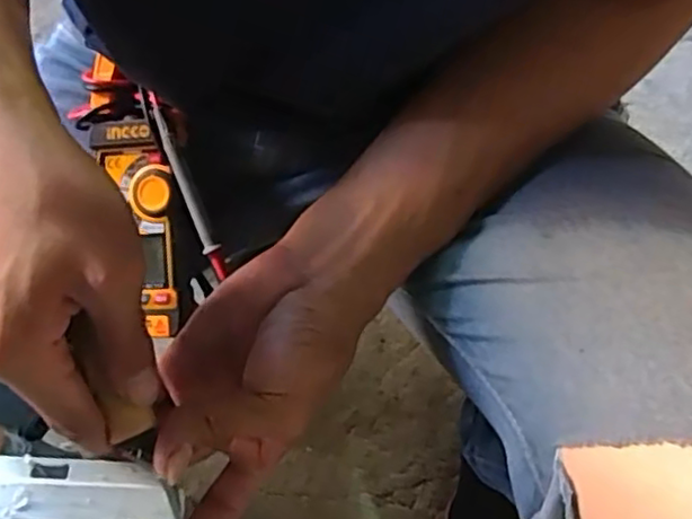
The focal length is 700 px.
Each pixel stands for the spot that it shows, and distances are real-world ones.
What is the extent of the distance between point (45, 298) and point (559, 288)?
0.714 feet

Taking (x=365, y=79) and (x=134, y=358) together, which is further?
(x=365, y=79)

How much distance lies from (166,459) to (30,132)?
0.151 m

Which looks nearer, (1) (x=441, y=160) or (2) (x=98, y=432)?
(2) (x=98, y=432)

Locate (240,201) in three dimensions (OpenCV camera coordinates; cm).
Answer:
(-6.6, -3.6, 44.2)

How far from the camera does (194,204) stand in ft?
1.363

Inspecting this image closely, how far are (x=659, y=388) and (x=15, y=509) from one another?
272mm

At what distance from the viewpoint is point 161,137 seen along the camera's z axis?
0.408 m

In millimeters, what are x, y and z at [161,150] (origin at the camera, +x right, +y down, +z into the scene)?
(-108, -64, 413)

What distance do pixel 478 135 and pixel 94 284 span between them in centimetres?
19.6

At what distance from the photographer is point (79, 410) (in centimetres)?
30.5

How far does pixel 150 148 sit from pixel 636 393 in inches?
11.77

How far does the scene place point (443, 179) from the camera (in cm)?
35.4

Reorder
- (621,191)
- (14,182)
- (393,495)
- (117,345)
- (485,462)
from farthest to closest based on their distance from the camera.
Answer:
(393,495), (485,462), (621,191), (117,345), (14,182)

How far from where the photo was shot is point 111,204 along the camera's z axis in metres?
0.288

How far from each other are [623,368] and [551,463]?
0.054m

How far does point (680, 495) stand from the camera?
0.795ft

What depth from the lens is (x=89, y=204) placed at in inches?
11.15

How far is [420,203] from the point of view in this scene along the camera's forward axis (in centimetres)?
35.6

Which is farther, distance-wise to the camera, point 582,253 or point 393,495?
point 393,495

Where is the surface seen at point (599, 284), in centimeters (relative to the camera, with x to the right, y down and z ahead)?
(10.9, 1.1, 30.3)

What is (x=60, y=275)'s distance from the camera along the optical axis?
27.6cm

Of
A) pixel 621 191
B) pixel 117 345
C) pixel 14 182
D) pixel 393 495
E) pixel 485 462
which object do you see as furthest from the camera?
pixel 393 495
